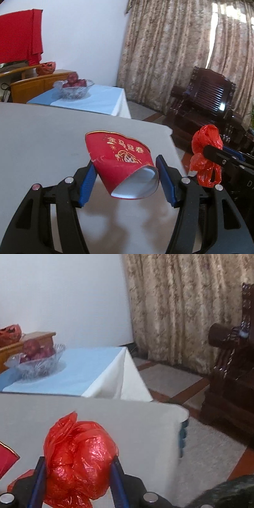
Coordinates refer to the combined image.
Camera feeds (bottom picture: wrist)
Prompt: Assess if pixel [159, 461] is at a larger distance from the camera than the crumpled red plastic bag at [78, 471].
a) No
b) Yes
Response: b

Prompt: Is pixel [70, 338] located more distant from the camera compared to pixel [39, 374]?
a) No
b) Yes
Response: b

Prompt: Which one is deeper in the image, pixel [123, 288] or pixel [140, 422]?
a) pixel [140, 422]
b) pixel [123, 288]
Response: b

Prompt: I want to know how far the crumpled red plastic bag at [78, 471] is from pixel [123, 274].
a) 2.79 meters
b) 12.27 meters
c) 5.85 meters
d) 25.74 meters
Response: a

Prompt: Which has the larger distance to the camera, pixel [123, 274] or pixel [104, 375]?
a) pixel [104, 375]
b) pixel [123, 274]
Response: b

